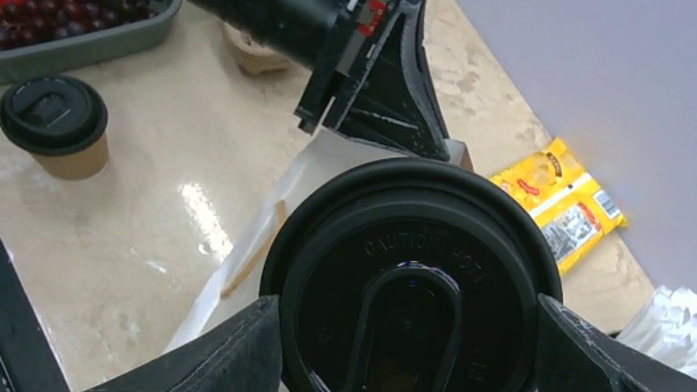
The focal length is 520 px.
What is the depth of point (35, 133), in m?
0.474
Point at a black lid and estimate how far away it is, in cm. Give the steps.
Location: (49, 114)
Opposite edges: (47, 77), (58, 155)
Size in pixels = √((58 - 47)² + (155 - 77)²) = 79 px
Actual size ≈ 7.8 cm
Distance = focal length × actual size / size in pixels = 520 × 7.8 / 79 = 51.3 cm
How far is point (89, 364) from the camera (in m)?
0.510
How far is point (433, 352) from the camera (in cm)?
14.5
